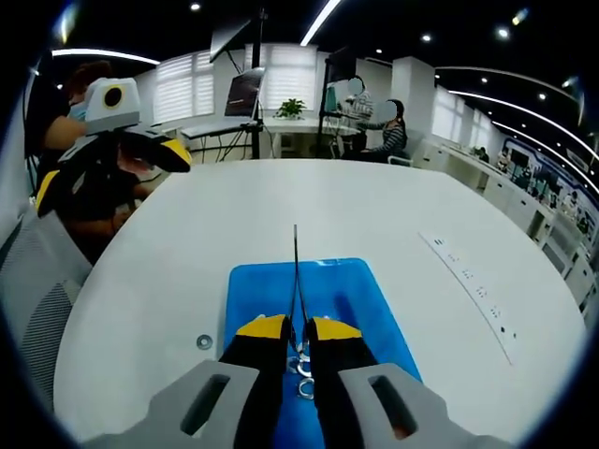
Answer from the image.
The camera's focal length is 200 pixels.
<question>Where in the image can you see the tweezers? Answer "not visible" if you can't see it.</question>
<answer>column 297, row 271</answer>
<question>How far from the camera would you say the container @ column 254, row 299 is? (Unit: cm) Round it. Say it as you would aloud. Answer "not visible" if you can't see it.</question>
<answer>seventeen centimetres</answer>
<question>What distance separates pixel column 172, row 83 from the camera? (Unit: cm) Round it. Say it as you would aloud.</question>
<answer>two hundred sixty-seven centimetres</answer>
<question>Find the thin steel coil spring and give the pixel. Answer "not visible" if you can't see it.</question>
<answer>not visible</answer>
